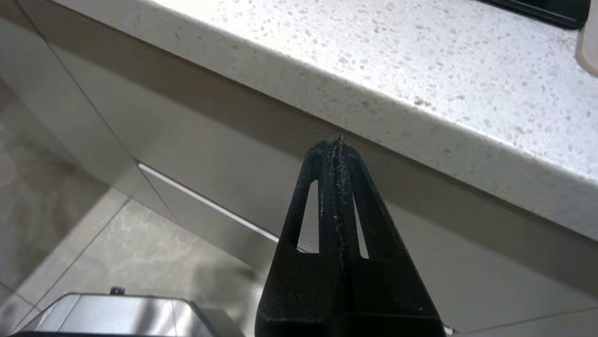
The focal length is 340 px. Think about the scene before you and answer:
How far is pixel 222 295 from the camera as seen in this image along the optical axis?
92.2 centimetres

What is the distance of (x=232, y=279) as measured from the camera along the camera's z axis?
37.21 inches

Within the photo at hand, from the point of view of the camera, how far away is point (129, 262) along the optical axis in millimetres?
959

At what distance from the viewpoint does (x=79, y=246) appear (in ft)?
3.208

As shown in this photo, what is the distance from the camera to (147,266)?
3.129ft
